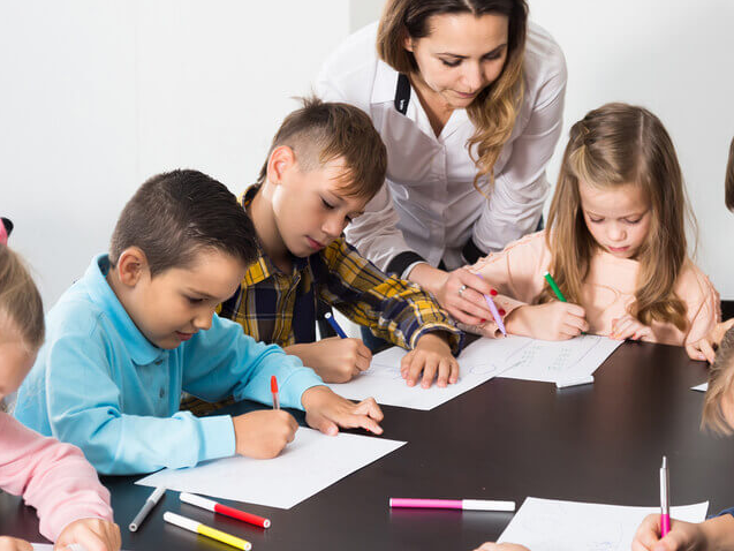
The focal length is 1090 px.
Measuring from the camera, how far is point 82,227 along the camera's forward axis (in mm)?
4088

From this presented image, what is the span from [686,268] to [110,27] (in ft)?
8.05

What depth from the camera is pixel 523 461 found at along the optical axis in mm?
1336

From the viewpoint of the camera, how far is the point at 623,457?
4.46ft

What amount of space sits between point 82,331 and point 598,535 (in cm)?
68

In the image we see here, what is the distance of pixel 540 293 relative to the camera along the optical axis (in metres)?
2.22

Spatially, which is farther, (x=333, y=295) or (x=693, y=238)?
(x=693, y=238)

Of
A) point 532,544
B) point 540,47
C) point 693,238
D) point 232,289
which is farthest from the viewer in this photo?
point 693,238

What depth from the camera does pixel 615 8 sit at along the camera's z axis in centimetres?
315

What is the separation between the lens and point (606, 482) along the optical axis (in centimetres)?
127

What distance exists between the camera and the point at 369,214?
7.47 ft

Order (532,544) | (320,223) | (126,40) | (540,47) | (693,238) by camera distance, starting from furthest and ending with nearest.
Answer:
(126,40)
(693,238)
(540,47)
(320,223)
(532,544)

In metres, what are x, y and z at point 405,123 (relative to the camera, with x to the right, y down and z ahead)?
(0.08, -0.31, 2.23)

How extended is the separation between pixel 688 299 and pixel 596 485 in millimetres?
975

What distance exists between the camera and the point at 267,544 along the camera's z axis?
109 centimetres

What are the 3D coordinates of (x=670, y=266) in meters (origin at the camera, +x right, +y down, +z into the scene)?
(0.59, -0.02, 2.11)

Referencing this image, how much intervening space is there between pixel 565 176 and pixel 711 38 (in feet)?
3.69

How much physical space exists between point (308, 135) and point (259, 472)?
746 millimetres

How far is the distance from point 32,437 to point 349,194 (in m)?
0.78

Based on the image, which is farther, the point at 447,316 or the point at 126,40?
the point at 126,40

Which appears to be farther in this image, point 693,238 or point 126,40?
point 126,40

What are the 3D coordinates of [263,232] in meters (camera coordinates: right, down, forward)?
(-0.18, -0.08, 1.93)

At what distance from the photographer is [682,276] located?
7.02 feet
